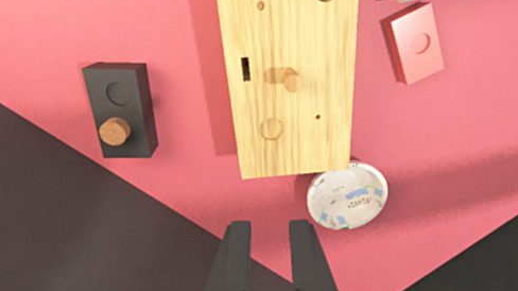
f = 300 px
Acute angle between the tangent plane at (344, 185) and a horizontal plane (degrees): 0°
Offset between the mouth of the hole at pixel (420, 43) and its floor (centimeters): 0.4 centimetres
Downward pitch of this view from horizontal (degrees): 64°
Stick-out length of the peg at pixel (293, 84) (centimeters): 2.6 centimetres
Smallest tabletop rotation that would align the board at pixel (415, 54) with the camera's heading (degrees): 23°
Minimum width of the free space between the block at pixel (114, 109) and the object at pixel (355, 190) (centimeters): 16.3 centimetres
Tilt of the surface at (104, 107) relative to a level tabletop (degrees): 0°
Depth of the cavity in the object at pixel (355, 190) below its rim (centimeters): 2.4 centimetres
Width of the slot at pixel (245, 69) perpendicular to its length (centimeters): 0.6 centimetres
